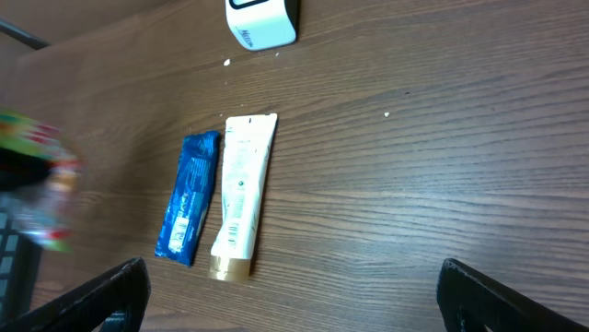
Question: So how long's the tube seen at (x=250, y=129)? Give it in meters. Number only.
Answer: 0.212

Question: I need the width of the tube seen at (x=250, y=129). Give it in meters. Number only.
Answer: 0.048

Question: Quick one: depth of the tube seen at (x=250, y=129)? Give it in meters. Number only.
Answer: 0.402

